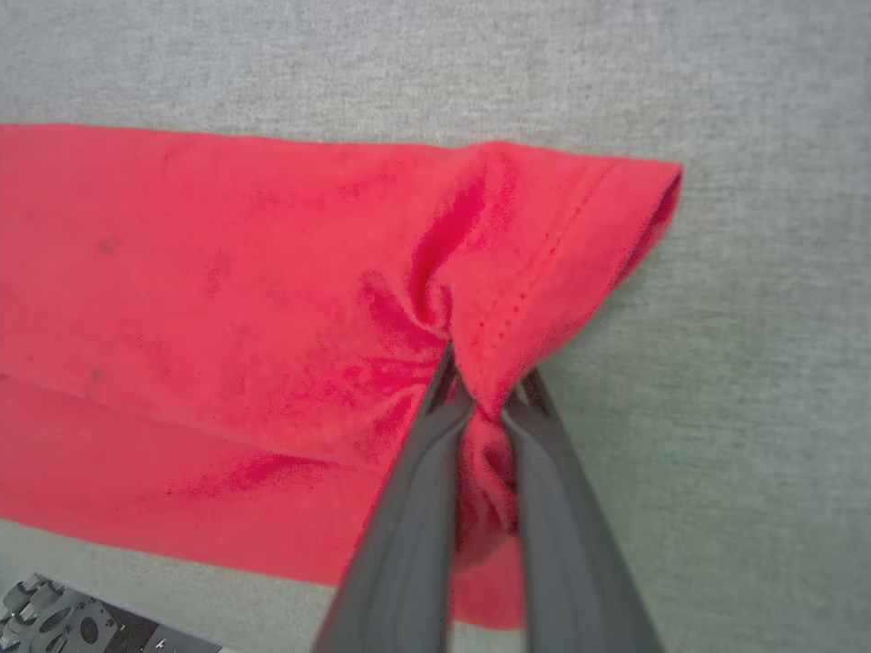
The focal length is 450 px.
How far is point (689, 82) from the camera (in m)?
0.112
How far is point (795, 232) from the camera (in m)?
0.106
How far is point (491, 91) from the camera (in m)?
0.122
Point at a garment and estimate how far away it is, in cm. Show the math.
Location: (139, 433)
Opposite edges: (240, 568), (292, 142)
Size in the image = sqrt((292 - 240)**2 + (568 - 142)**2) = 429 px
Actual size ~ 14.4 cm
Depth = focal length * actual size / size in the image = 450 * 14.4 / 429 = 15.1 cm
